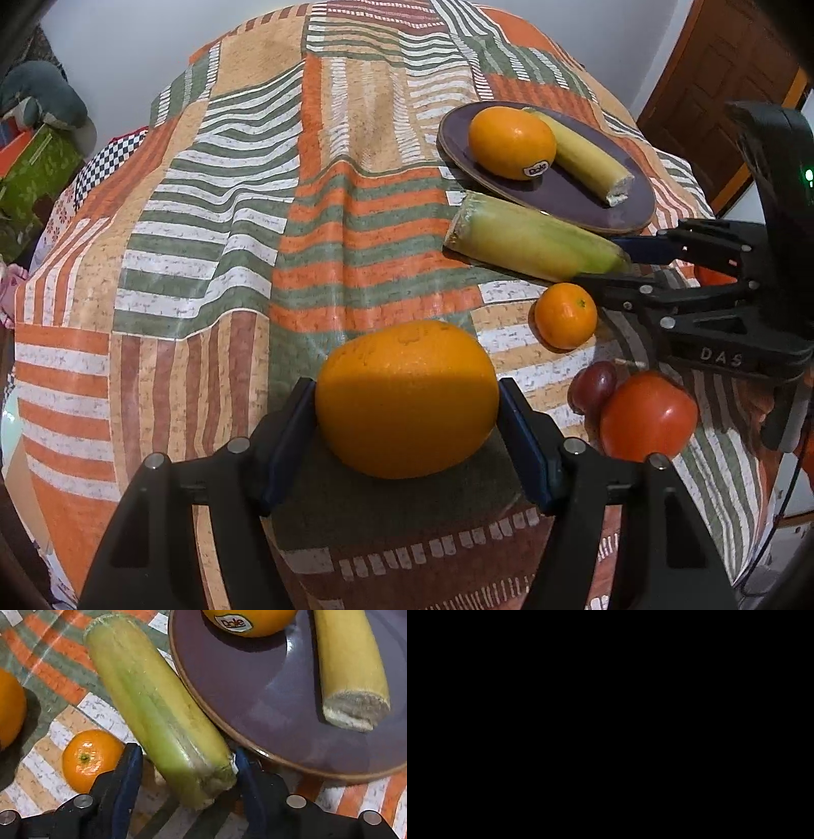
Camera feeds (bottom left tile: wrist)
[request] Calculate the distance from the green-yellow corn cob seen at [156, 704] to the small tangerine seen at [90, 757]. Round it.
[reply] Around 0.04 m.
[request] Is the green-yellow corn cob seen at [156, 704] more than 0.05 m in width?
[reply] nope
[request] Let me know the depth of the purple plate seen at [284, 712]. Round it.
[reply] About 0.12 m from the camera.
